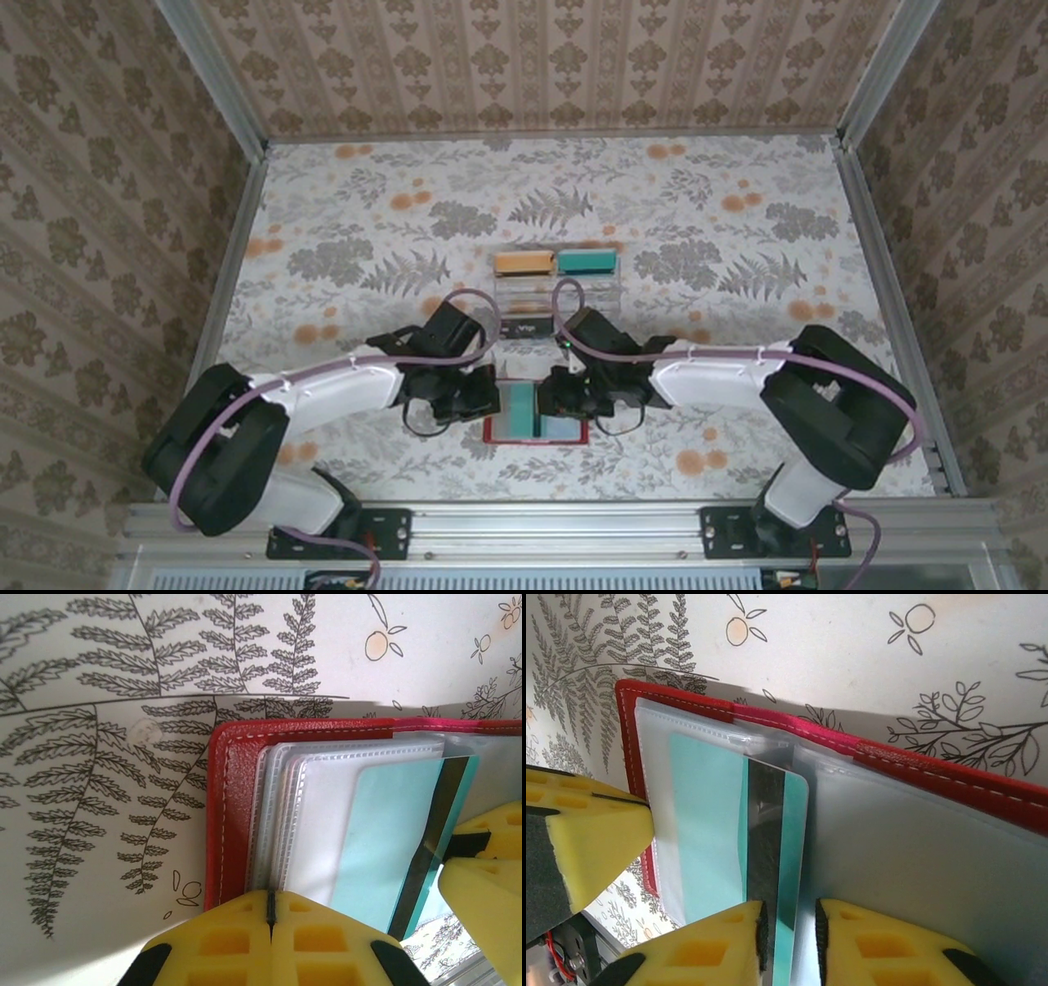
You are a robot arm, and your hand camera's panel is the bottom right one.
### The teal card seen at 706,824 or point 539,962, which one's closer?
the teal card seen at 706,824

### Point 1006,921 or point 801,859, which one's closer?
point 1006,921

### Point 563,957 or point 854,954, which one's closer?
point 854,954

